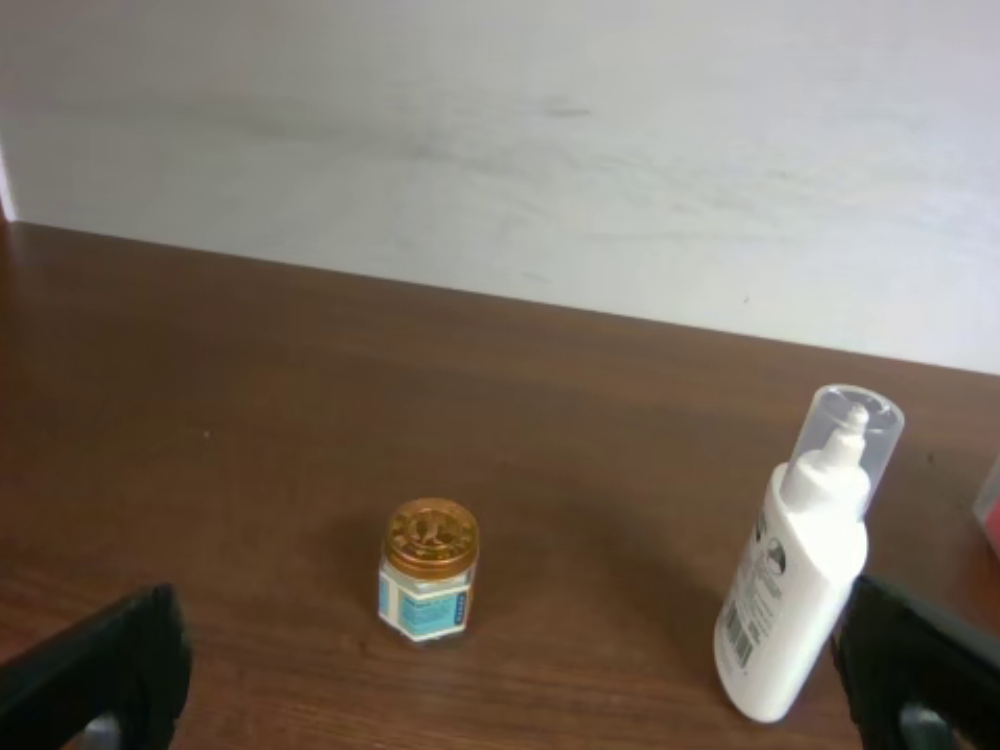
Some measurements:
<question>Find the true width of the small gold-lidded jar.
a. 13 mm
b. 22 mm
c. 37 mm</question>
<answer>c</answer>
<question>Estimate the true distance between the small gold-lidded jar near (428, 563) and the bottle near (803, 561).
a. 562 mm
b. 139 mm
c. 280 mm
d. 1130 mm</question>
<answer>b</answer>
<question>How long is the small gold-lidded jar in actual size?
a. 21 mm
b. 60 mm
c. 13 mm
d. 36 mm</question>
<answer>b</answer>
